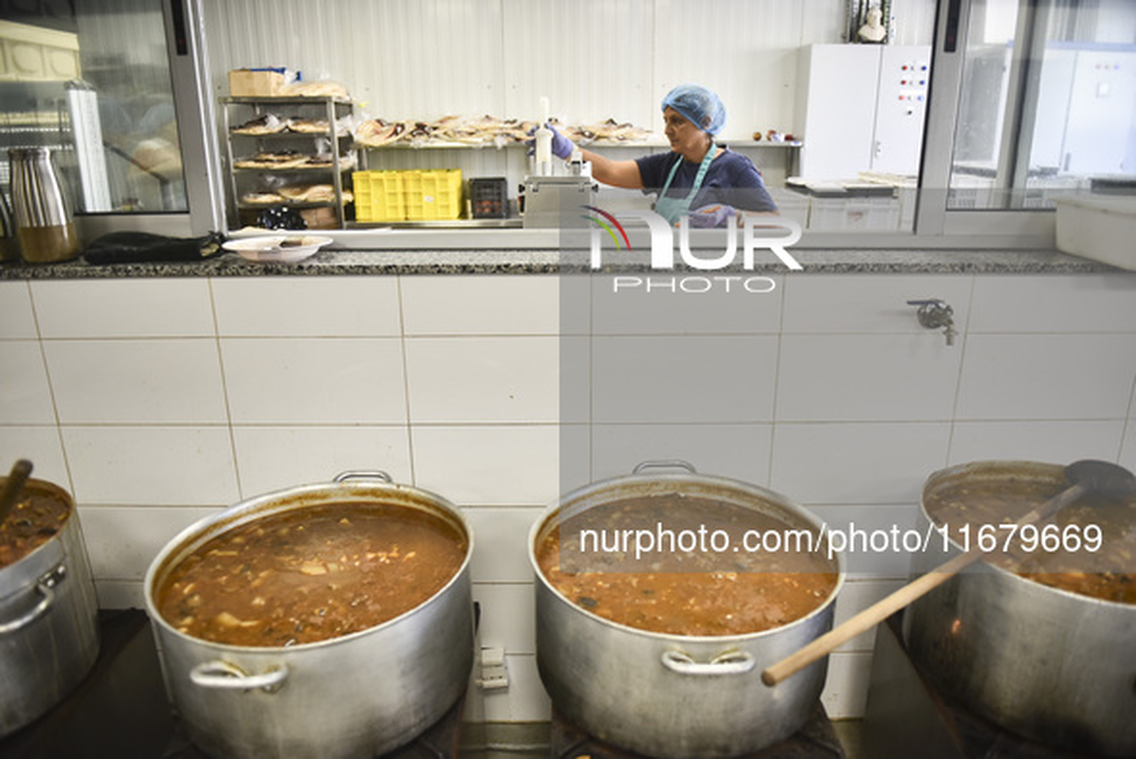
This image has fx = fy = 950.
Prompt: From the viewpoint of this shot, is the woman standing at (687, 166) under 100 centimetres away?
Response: nope

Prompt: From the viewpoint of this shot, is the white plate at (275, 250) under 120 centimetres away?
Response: nope

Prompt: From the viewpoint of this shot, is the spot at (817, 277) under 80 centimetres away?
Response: nope

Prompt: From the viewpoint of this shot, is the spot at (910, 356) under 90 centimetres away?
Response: nope

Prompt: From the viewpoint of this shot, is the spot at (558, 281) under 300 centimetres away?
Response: yep

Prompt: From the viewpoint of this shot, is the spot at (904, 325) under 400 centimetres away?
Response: yep

